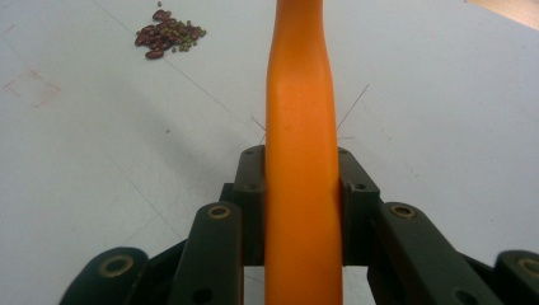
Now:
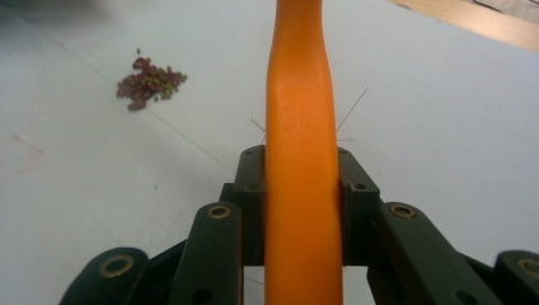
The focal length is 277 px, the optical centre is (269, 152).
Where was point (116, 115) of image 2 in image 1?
[134, 62]
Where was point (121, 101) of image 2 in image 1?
[139, 48]
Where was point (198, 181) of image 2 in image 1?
[211, 130]
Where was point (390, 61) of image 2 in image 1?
[412, 36]
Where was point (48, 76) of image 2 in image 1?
[69, 20]
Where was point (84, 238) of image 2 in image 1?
[95, 172]
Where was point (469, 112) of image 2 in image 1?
[488, 91]
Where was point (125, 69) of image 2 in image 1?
[145, 20]
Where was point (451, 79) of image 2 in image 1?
[473, 58]
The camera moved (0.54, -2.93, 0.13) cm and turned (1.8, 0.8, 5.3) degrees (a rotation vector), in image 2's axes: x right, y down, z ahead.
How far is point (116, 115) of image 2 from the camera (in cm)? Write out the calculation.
Match in image 1: (134, 62)
Lens distortion: small
Without the rotation = (134, 62) rotated by (-1.8, -0.8, -5.3) degrees = (123, 84)
Shift in y = 84 - 115 = -31 px
Pixels from centre = 84 - 152 = -68 px
Depth = (focal length * move down - pixels from centre * move ahead) / shift = (277 * (-2.93) - (-68) * 0.13) / (-31) = (-811.61 - (-8.84)) / (-31) = -802.77 / (-31) = 25.9 cm
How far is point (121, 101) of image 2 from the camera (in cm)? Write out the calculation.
Match in image 1: (139, 48)
Lens distortion: small
Without the rotation = (139, 48) rotated by (-1.8, -0.8, -5.3) degrees = (127, 70)
Shift in y = 70 - 101 = -31 px
Pixels from centre = 70 - 152 = -82 px
Depth = (focal length * move down - pixels from centre * move ahead) / shift = (277 * (-2.93) - (-82) * 0.13) / (-31) = (-811.61 - (-10.66)) / (-31) = -800.95 / (-31) = 25.8 cm
